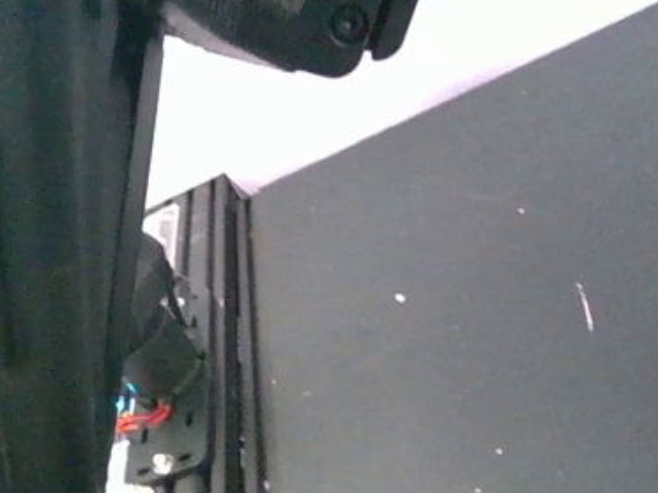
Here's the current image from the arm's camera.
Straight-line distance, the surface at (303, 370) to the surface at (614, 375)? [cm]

around 20.9 cm

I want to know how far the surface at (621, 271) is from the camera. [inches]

around 18.4 in

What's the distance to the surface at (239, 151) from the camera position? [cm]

around 77.5 cm

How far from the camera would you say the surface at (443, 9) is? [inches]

around 27.0 in

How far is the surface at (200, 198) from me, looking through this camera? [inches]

around 30.8 in

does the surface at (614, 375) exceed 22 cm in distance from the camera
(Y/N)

Y

